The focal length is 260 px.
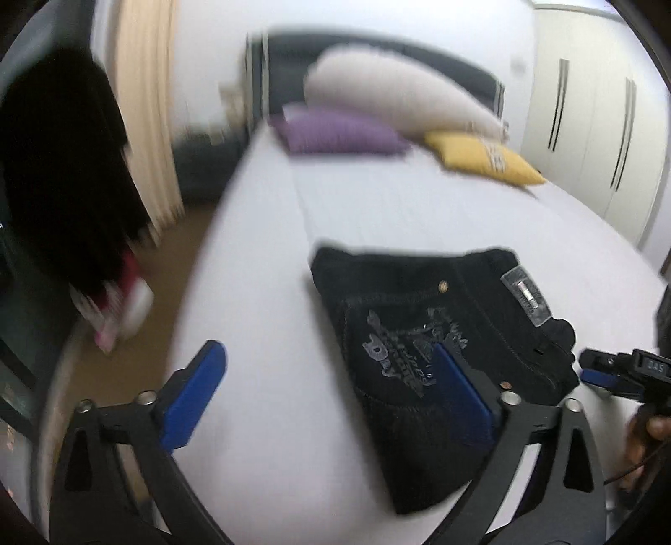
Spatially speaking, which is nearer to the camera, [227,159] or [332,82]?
[332,82]

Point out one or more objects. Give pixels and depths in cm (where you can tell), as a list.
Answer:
- white bed (260, 377)
- purple pillow (340, 134): 69.8 cm
- long white pillow (394, 99): 97.2 cm
- yellow pillow (482, 162): 74.2 cm
- black pants (440, 336)

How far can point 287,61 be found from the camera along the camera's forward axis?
1323 millimetres

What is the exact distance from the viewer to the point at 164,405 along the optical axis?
64mm

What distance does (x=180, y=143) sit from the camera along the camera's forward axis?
1355 mm

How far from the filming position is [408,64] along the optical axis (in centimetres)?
91.4

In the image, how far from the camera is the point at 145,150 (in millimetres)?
1081

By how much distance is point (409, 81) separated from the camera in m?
0.92

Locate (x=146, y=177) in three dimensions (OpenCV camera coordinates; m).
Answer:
(-1.073, -0.577, 1.161)

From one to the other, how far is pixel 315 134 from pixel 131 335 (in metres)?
1.10

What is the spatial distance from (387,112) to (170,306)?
1.37m

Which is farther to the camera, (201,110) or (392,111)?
(201,110)

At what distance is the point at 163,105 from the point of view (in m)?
1.12

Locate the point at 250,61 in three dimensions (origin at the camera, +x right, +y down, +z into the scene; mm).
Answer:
(-550, -1505, 1291)

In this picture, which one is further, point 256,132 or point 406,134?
point 256,132

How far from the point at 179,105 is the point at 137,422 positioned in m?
2.22

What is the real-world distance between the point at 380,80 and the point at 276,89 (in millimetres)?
888

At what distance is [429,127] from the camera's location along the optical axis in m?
1.04
